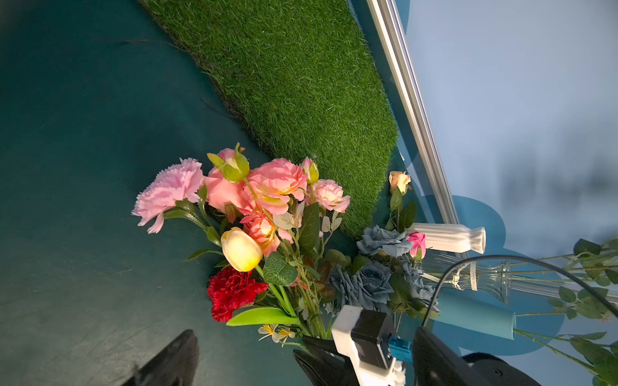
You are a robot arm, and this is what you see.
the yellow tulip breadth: 29 millimeters
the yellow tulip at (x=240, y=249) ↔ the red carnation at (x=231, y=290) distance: 49 millimeters
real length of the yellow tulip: 43 millimeters
